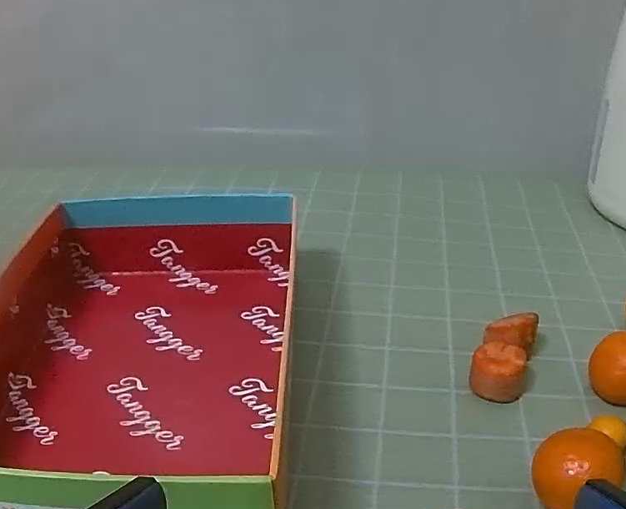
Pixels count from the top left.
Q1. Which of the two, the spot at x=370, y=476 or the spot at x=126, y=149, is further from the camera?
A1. spot at x=126, y=149

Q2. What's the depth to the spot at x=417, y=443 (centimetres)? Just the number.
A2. 28.7

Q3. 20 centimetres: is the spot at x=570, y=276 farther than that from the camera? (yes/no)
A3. Yes.

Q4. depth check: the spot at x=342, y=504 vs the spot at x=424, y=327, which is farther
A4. spot at x=424, y=327

